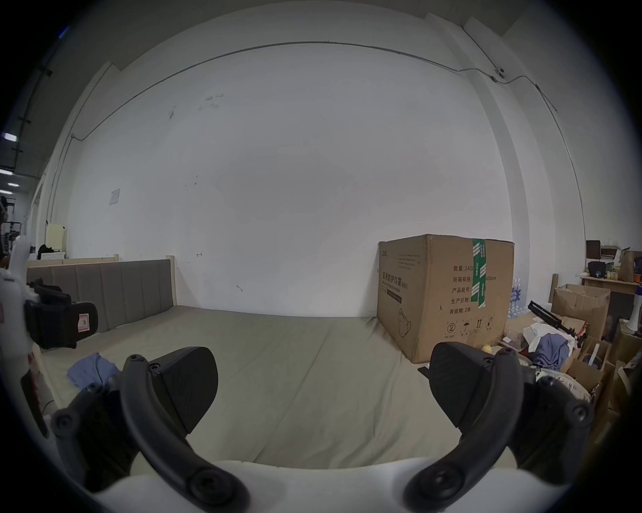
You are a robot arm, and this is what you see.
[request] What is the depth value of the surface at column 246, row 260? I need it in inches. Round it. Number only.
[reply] 47
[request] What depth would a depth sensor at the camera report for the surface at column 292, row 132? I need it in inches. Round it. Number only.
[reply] 47
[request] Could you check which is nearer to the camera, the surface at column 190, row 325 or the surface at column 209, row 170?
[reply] surface at column 190, row 325
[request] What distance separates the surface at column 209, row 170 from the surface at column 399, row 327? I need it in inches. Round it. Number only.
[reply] 63
